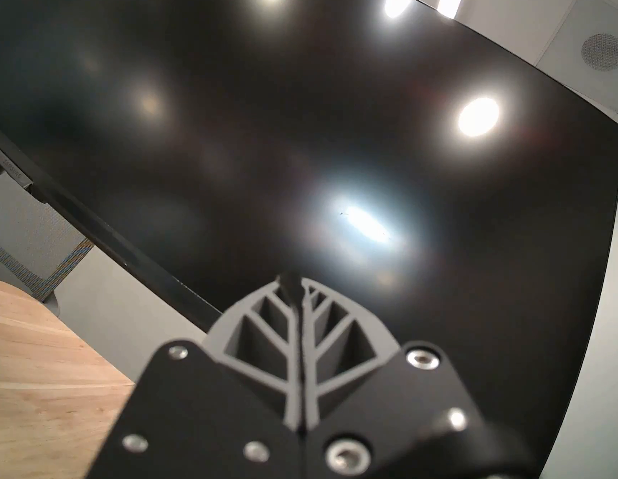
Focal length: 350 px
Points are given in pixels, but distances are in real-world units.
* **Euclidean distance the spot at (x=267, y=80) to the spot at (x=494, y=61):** 0.209 m
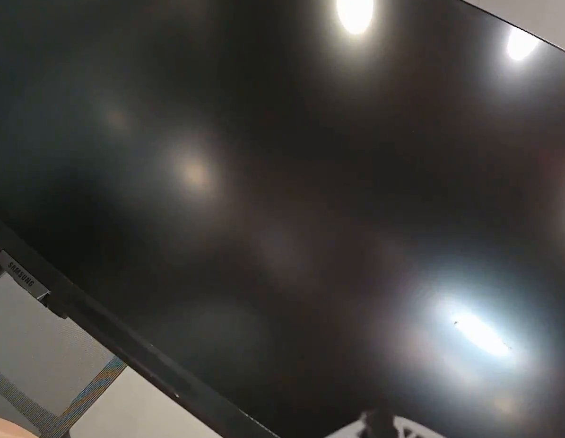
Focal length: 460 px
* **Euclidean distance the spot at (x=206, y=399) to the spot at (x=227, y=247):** 0.080 m
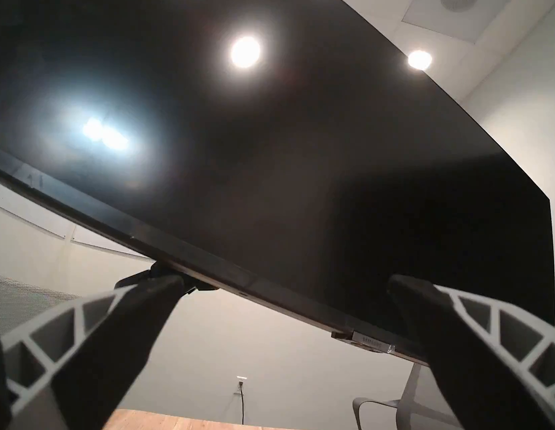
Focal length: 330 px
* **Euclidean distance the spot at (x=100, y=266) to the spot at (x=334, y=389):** 1.953 m
